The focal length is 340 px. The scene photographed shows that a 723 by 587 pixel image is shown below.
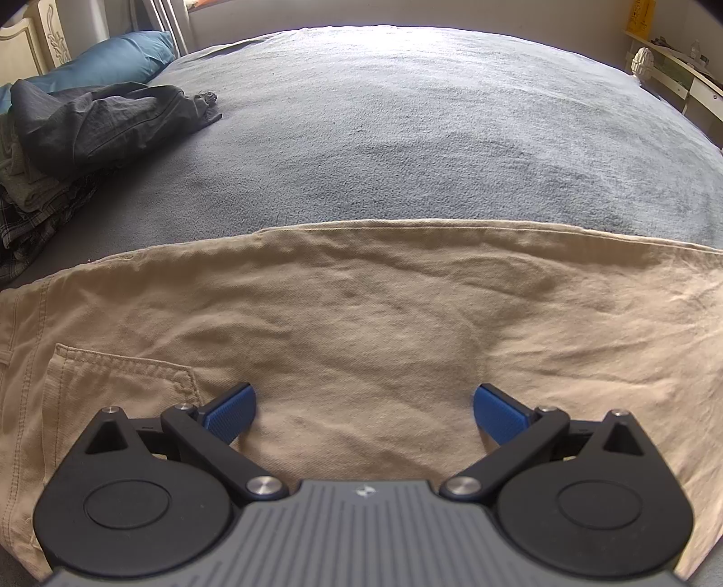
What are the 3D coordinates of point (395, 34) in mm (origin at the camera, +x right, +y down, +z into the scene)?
(62, -572, 531)

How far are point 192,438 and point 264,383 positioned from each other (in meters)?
0.07

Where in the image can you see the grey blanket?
(406, 135)

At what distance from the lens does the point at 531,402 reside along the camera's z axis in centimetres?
14.2

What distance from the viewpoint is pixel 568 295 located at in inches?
6.77

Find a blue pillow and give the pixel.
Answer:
(118, 54)

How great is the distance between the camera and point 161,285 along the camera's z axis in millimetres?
170

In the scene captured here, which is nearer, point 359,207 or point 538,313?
point 538,313

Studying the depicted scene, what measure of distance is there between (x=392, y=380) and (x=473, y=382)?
3.8 centimetres

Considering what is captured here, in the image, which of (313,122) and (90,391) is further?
(313,122)

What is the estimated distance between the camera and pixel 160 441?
0.256 feet

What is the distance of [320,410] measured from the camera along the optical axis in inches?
5.43

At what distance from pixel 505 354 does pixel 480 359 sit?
0.01 m

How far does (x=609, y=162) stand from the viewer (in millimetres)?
261

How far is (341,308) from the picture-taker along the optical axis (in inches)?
6.39

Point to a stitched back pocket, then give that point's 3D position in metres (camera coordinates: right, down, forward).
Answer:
(121, 384), at (-0.129, 0.041, 0.142)

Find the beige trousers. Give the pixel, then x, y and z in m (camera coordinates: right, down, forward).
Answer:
(361, 316), at (-0.002, 0.004, 0.161)

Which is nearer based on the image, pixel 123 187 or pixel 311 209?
pixel 311 209

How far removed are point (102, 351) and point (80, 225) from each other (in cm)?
18.8

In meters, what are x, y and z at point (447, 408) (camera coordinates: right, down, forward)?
(0.036, 0.044, 0.140)

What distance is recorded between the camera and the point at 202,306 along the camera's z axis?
6.46 inches
